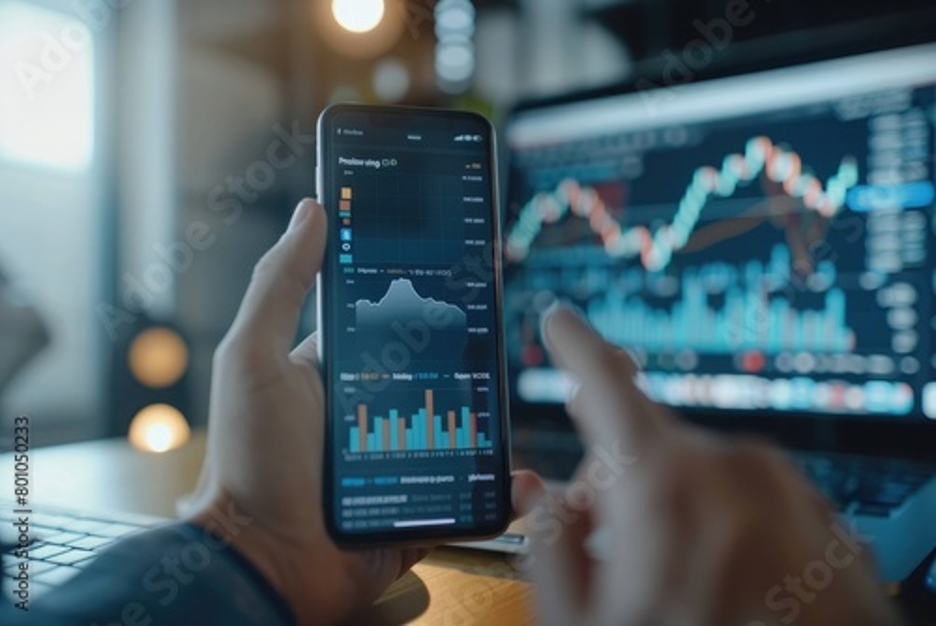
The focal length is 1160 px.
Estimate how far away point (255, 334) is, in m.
0.395
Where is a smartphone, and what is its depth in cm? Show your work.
Pixel: (410, 327)
Edges: (403, 109), (418, 540)
Apparent size = √((418 − 403)² + (540 − 109)²) = 431 px
Real size ≈ 14.8 cm
Depth = focal length × real size / apparent size = 1160 × 14.8 / 431 = 39.8 cm
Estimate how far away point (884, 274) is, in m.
0.563
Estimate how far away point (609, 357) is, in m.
0.337
